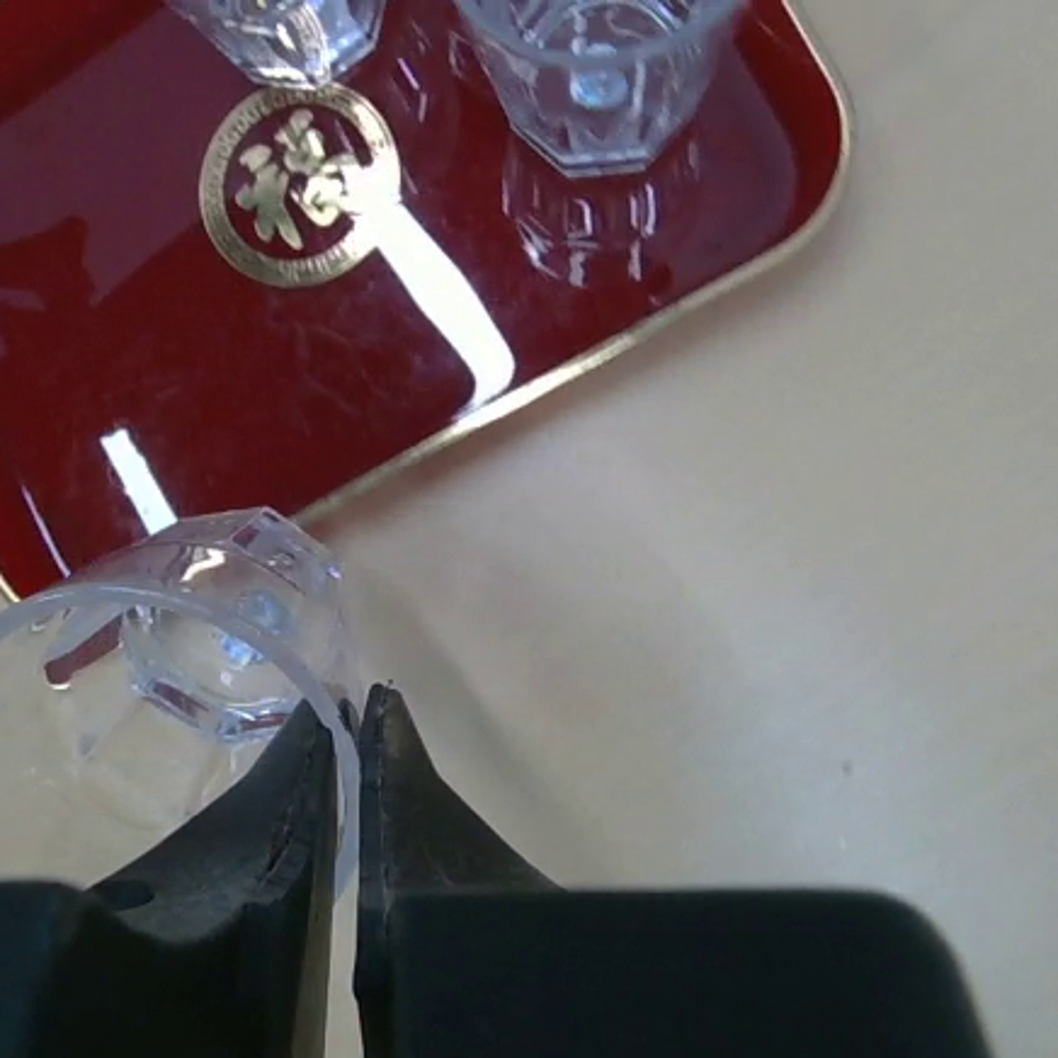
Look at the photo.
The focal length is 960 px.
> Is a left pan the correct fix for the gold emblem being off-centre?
yes
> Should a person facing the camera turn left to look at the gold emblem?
no
